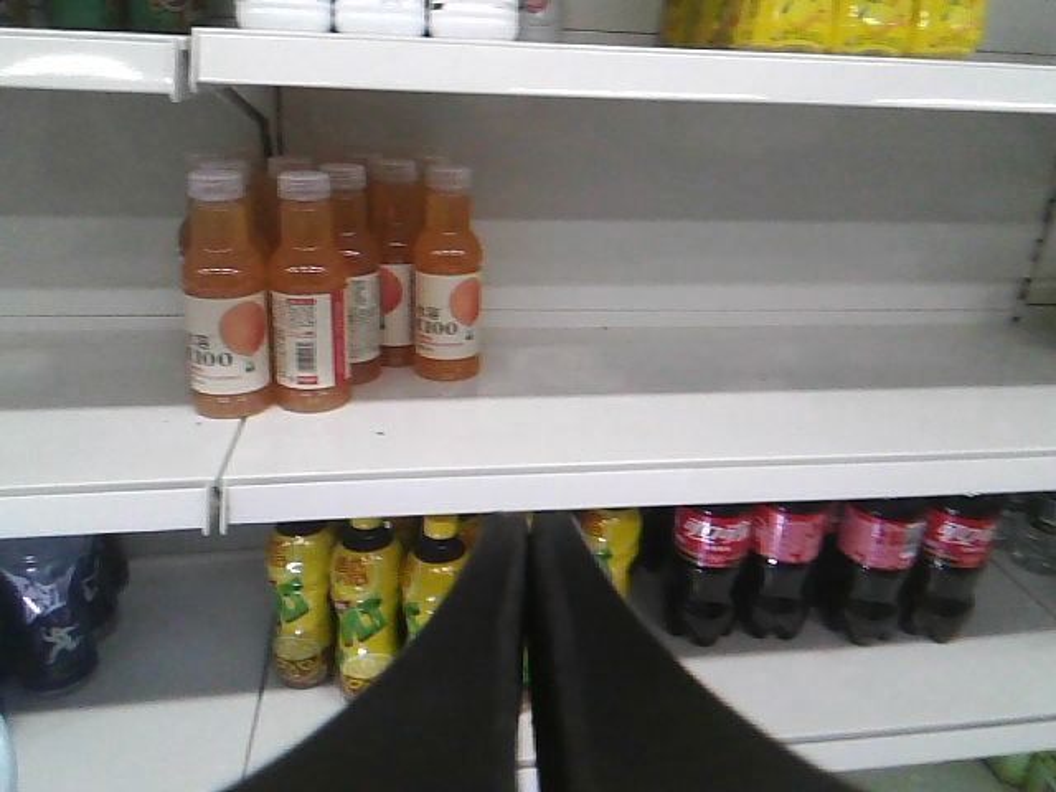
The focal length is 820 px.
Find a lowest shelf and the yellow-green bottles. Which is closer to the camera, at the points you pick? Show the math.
Lowest shelf: pixel (924, 683), depth ≈ 85.2 cm
Yellow-green bottles: pixel (372, 603), depth ≈ 73.9 cm
Compare the depths: 73.9 < 85.2
Answer: yellow-green bottles
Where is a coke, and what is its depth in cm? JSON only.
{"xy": [801, 570], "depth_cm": 86.1}
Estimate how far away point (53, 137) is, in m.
0.797
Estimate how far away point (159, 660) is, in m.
0.832
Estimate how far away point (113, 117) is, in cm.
79.9
